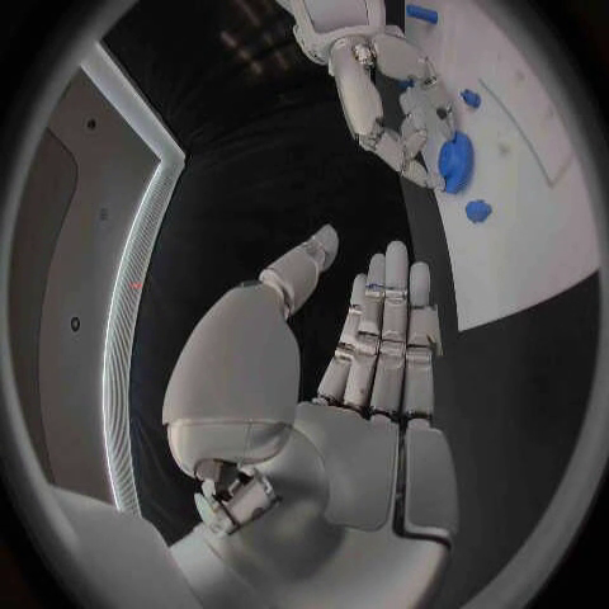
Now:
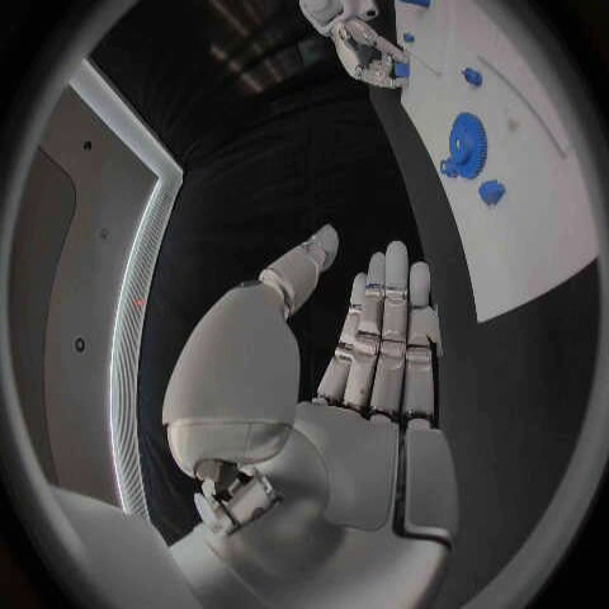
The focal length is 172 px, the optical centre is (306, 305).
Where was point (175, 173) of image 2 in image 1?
[177, 157]
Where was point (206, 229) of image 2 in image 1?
[205, 216]
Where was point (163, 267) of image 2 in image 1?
[160, 251]
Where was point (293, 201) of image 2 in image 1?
[293, 196]
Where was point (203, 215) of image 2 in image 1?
[203, 202]
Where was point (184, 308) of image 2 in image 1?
[180, 294]
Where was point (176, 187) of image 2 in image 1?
[178, 171]
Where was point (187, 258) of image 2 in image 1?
[185, 244]
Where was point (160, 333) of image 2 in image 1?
[155, 317]
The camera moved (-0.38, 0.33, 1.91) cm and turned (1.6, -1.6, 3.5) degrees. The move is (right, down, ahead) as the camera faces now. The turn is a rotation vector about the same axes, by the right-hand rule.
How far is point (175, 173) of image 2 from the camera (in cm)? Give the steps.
Match in image 1: (177, 157)
Lens distortion: too large to triangulate
Estimated depth: about 129.6 cm
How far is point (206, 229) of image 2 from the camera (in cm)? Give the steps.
Match in image 1: (205, 216)
Lens distortion: too large to triangulate
Estimated depth: about 101.6 cm
